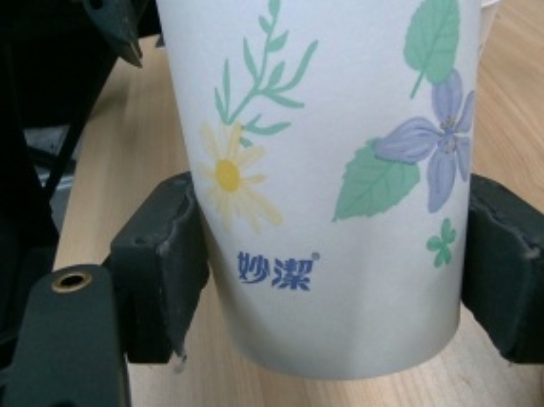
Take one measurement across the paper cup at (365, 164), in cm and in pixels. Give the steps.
True span ≈ 4.8 cm
Edge pixels: (191, 164), (468, 164)
Apparent span = 468 - 191 = 277 px
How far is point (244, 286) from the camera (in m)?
0.072
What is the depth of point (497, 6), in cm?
26.8
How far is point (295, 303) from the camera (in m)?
0.068
